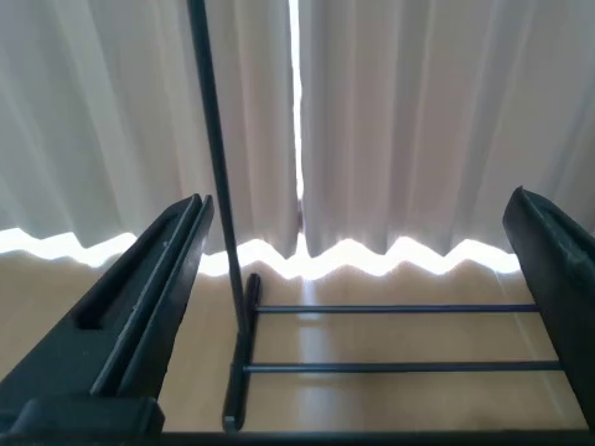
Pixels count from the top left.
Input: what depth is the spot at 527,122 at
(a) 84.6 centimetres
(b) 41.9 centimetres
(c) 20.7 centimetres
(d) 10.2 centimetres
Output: (a) 84.6 centimetres
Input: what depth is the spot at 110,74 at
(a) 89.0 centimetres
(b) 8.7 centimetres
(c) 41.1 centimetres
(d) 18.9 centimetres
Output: (a) 89.0 centimetres
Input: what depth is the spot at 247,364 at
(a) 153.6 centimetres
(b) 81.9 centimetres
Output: (b) 81.9 centimetres
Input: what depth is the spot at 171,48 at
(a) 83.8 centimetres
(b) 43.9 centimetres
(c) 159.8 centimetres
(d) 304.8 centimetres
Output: (a) 83.8 centimetres
